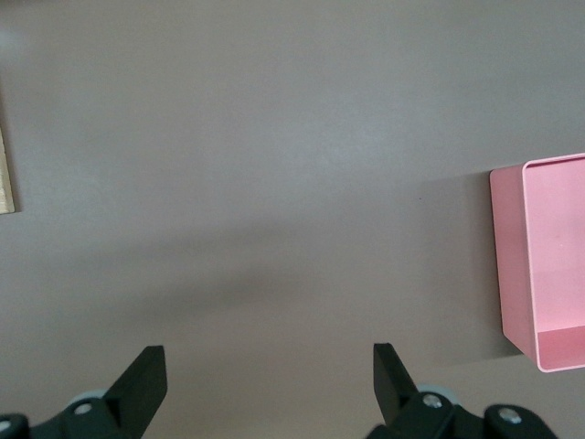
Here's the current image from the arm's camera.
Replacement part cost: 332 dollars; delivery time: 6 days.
Q1. What's the distance from my viewpoint to the point at x=257, y=368? In centimetres, please.
A1. 62.5

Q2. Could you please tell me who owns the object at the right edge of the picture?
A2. I'm sorry, but the photo can't show who owns it.

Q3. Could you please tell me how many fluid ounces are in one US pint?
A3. 16 US fluid ounces

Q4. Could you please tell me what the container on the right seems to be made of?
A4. It appears to be made of plastic.

Q5. From the camera, how far is the point at x=305, y=219? In centimetres, please.
A5. 60.3

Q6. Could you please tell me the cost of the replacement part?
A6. 332 dollars

Q7. How far away does the bin at pixel x=549, y=266 sit from the point where this was shot? In centimetres, please.
A7. 61.2

Q8. How much is the distance from the bin at pixel x=549, y=266 to the point at x=349, y=56? In centimetres, please.
A8. 50.0

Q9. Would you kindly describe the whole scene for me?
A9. The photo looks down at a plain, smooth grey surface that is mostly empty. A pink, open container sits at the right edge, and a small part of a pale, light-coloured object shows at the left edge. Two black gripper fingers with visible screws reach in from the bottom.

